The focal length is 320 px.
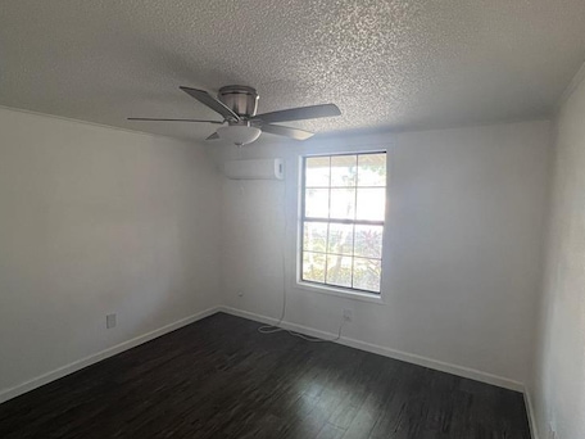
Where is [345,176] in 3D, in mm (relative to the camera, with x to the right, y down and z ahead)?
(590, -481, 3631)

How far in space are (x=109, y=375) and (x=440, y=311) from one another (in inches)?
123

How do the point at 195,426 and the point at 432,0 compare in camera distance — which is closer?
the point at 432,0

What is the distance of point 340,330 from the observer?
3.59 m

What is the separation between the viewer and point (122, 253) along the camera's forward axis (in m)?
3.18

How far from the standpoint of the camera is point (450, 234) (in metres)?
3.02

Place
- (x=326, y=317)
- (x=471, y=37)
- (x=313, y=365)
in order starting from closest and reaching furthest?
(x=471, y=37), (x=313, y=365), (x=326, y=317)

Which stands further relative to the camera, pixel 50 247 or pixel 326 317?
pixel 326 317

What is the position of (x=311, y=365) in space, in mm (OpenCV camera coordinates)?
(173, 1429, 3088)

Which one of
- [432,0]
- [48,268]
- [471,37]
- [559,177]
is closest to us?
[432,0]

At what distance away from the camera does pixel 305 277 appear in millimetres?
3906

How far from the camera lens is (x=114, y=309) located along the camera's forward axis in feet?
10.2

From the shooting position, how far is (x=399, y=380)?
2.88 metres

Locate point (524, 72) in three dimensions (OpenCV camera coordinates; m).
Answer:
(1.17, -0.74, 1.69)

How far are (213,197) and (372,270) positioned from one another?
226 centimetres

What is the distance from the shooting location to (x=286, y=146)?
3790 millimetres

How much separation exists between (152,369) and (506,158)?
3670mm

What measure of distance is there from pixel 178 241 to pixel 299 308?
1684 millimetres

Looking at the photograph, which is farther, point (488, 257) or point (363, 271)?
point (363, 271)

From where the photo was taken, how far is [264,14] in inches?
43.6

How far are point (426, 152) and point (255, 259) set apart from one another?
2.35 m

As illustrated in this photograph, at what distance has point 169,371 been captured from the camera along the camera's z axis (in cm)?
287

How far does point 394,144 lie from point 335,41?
2097 millimetres
